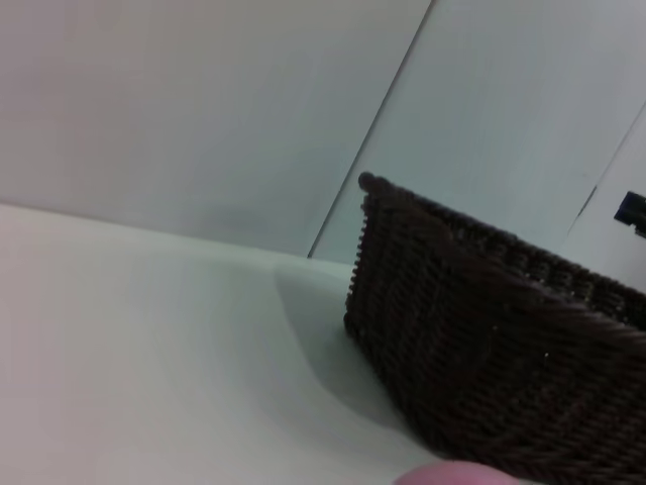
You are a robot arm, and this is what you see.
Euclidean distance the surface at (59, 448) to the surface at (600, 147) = 27.5 inches
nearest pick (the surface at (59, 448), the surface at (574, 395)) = The surface at (59, 448)
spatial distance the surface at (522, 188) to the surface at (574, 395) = 16.3 inches
